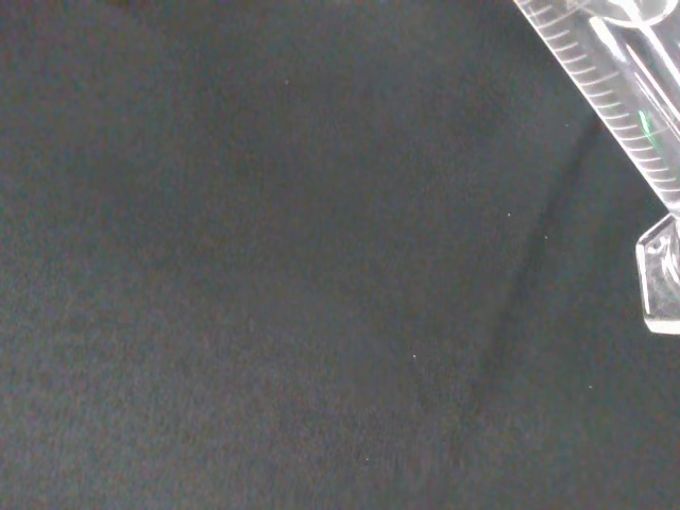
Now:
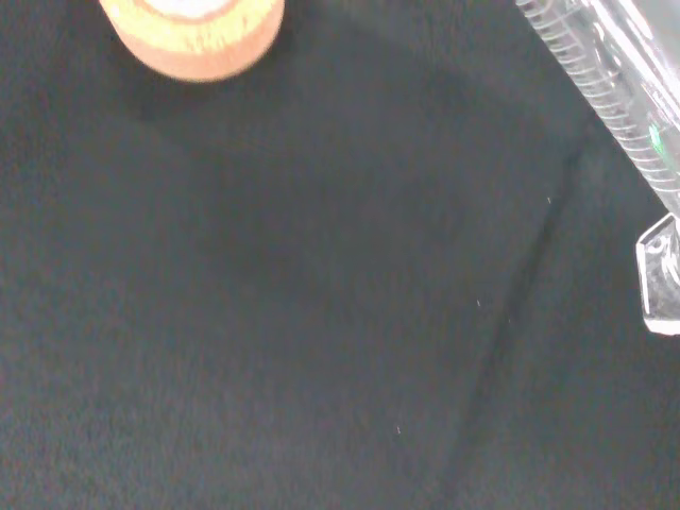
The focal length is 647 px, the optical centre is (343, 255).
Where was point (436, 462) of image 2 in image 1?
[457, 396]
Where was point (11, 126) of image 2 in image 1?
out of view
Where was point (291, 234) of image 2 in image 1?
[290, 137]
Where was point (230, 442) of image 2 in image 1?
[223, 372]
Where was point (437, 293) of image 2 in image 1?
[459, 205]
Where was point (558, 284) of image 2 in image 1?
[601, 194]
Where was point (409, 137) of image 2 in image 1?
[427, 22]
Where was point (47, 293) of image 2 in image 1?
[11, 204]
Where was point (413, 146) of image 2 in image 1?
[432, 32]
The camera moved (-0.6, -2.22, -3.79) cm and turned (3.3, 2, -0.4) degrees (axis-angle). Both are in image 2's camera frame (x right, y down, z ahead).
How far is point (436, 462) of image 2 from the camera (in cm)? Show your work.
Same point in image 1: (457, 396)
Lens distortion: small
Corrected for the turn = (457, 396) rotated by (-3.3, -2, 0.4) degrees = (434, 435)
Parallax in y = 435 - 462 = -27 px
Pixels from centre = 435 - 255 = 180 px
Depth = (focal length · move down - pixels from centre · move ahead) / parallax = (647 · (-2.22) - 180 · (-3.79)) / (-27) = (-1436.34 - (-682.2)) / (-27) = -754.14 / (-27) = 27.9 cm
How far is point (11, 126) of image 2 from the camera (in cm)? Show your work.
Same point in image 1: out of view, so can't triangulate
Depth ≈ 28.2 cm
